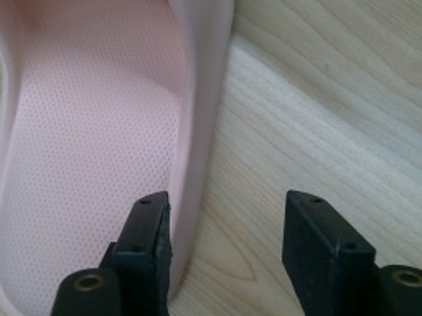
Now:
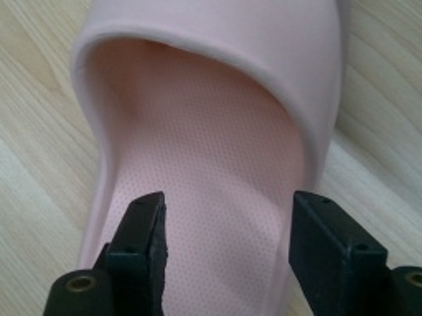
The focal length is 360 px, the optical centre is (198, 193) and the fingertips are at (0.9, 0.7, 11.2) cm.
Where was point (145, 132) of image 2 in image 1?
[47, 41]
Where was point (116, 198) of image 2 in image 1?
[20, 111]
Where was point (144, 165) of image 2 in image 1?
[50, 75]
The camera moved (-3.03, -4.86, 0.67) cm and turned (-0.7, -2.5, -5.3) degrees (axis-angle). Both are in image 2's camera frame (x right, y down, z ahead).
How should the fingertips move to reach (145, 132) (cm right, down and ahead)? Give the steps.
In image 1: (47, 41)
Lens distortion: small
Corrected for the turn = (47, 41) rotated by (0.7, 2.5, 5.3) degrees = (79, 26)
Disparity in y = 26 - 132 = -106 px
Pixels from centre = 26 - 193 = -167 px
Depth = (focal length * move down - pixels from centre * move ahead) / disparity = (360 * (-4.86) - (-167) * 0.67) / (-106) = (-1749.6 - (-111.89)) / (-106) = -1637.71 / (-106) = 15.5 cm
Right of the camera = (x - centre x) * depth / focal length = (145 - 198) * 15.5 / 360 = -2.3 cm
Down from the camera = (y - centre y) * depth / focal length = (132 - 193) * 15.5 / 360 = -2.6 cm
Offset = (right, down, depth) - fingertips = (-2.3, -2.6, 15.5) - (0.9, 0.7, 11.2) = (-3.2, -3.3, 4.3) cm
Between the fingers? no
